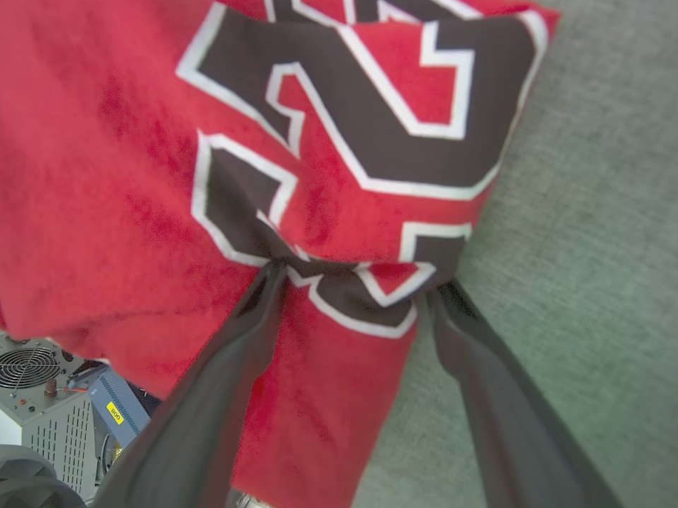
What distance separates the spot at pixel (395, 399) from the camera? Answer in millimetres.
about 111 millimetres
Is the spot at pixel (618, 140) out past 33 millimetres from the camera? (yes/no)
yes
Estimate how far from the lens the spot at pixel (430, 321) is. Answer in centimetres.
about 9.8 centimetres
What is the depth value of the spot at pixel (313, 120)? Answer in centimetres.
about 7.9 centimetres
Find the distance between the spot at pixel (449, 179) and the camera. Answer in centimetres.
about 7.2 centimetres
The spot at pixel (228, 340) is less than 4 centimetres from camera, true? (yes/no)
no
